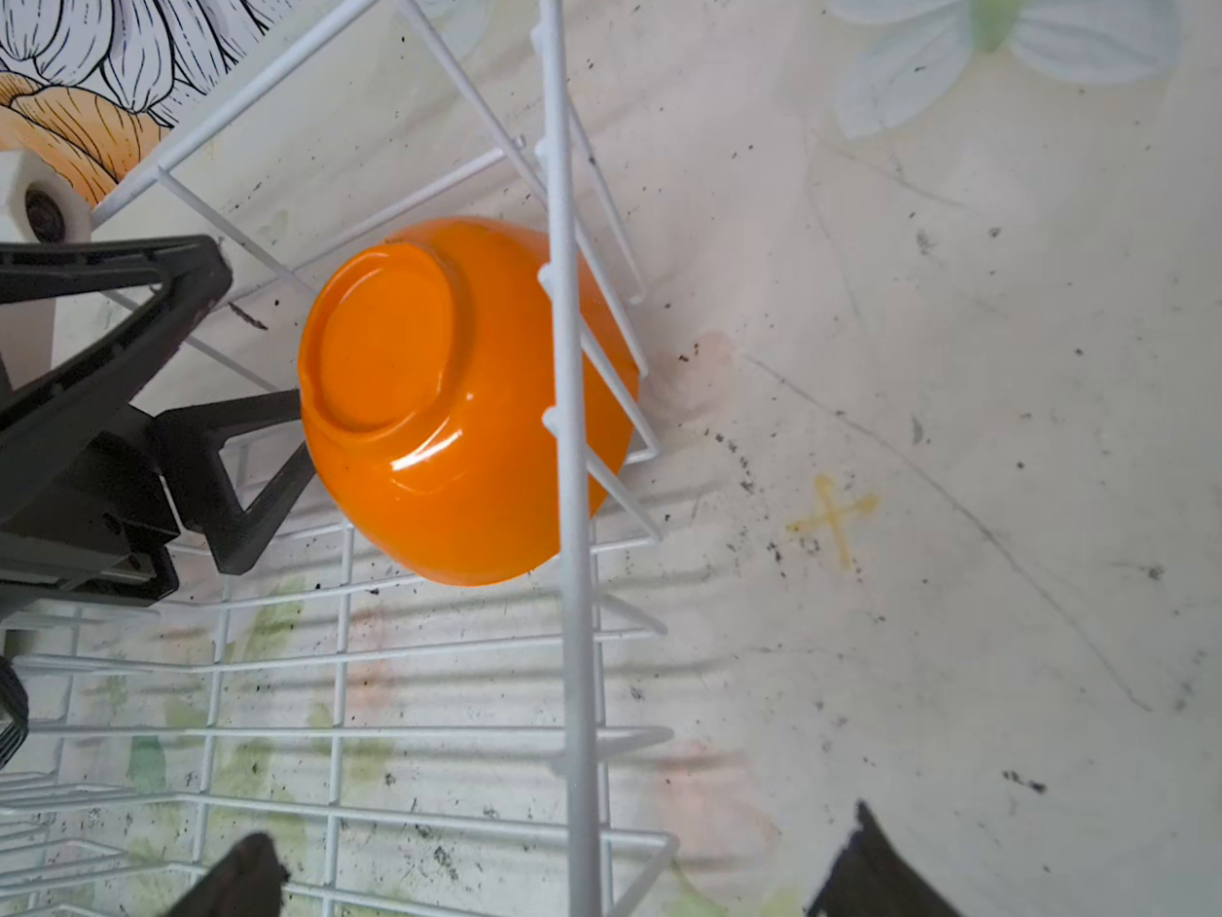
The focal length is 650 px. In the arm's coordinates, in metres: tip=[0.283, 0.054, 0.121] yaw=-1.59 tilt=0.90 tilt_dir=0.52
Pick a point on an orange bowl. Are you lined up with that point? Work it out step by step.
Orange bowl: pixel (422, 366)
Going straight down, the gripper lands at: (766, 780)
Error right in the image ≈ -0.057 m
Error up in the image ≈ 0.101 m
Image right, in the arm's axes = (cos(yaw), sin(yaw)) = (cos(-1.59), sin(-1.59)) = (-0.019, -1.000)
Image up, in the arm's axes = (-sin(yaw), cos(yaw)) = (1.000, -0.019)
Move = error right × image right + error up × image up = -0.057 × (-0.019, -1.000) + 0.101 × (1.000, -0.019) = (0.102, 0.055) m
Target = tip + move = (0.283, 0.054) + (0.102, 0.055) = (0.385, 0.109) m
Length of the move = √(0.102² + 0.055²) = 0.116 m
Lined up (within 0.02 m)? 0.116 ≥ 0.02, so no
